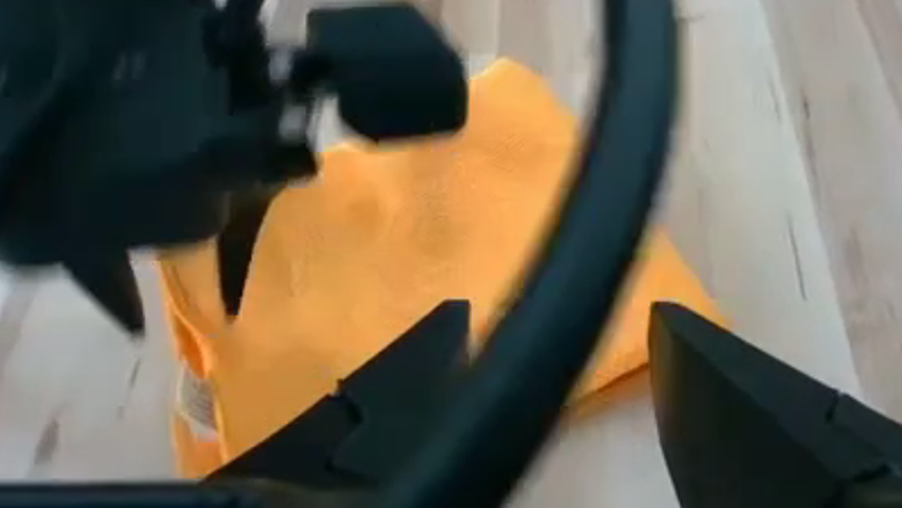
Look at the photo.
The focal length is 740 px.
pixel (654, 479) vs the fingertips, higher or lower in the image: lower
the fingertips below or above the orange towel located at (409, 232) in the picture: below
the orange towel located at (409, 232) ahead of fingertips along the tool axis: 7.6 inches
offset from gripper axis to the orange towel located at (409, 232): 1.8 inches to the left, 2.5 inches down
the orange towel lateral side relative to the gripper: left
